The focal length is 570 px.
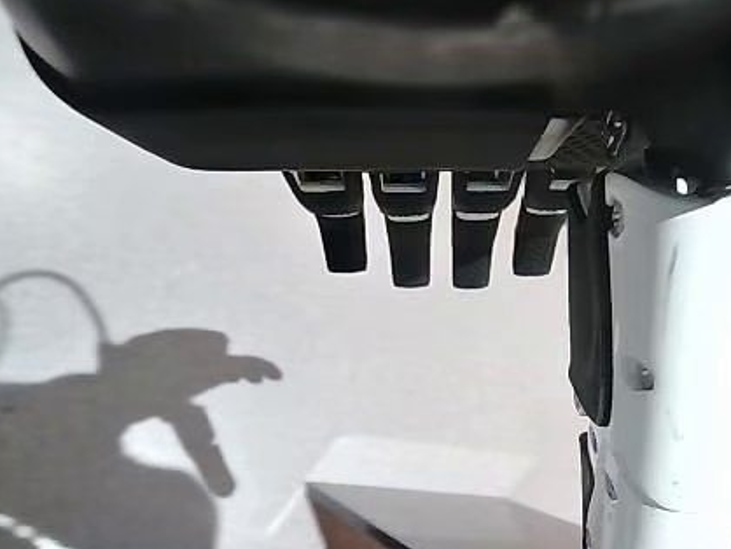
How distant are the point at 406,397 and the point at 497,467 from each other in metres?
0.155

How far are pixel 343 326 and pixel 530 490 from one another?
1.080ft

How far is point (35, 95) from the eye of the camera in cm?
60.7

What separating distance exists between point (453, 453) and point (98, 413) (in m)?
0.379

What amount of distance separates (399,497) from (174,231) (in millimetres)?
360

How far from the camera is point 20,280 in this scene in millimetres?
558

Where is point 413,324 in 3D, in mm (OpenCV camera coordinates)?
(59, 62, 698)

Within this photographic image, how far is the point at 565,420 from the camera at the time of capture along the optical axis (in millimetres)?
749

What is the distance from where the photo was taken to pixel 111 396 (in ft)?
1.828

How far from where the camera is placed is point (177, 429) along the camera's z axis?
57.0 cm

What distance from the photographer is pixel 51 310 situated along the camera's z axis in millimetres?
560

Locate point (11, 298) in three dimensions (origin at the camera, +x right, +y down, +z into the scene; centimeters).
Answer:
(-30.8, 2.3, 55.1)

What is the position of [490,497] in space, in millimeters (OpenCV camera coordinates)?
(154, 278, 675)

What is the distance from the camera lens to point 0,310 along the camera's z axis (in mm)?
546

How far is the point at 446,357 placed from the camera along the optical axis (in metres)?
0.704

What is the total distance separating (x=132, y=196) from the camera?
0.615 m

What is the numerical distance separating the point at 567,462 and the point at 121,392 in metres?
0.548

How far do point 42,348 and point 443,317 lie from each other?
41.7 centimetres
